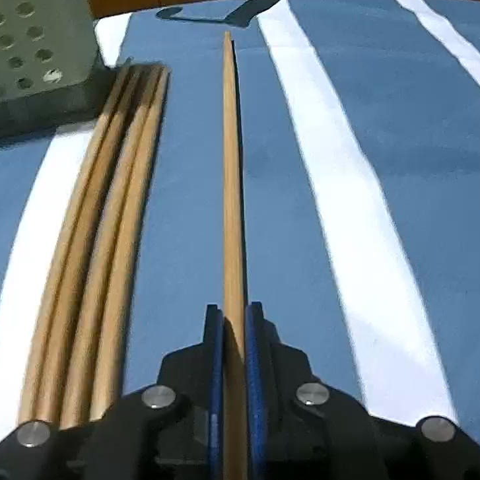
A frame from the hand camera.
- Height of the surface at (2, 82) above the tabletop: 4 cm
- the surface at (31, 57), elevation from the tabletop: 5 cm
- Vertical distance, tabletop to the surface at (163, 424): 5 cm
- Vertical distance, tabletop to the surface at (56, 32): 6 cm
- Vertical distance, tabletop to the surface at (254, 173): 0 cm
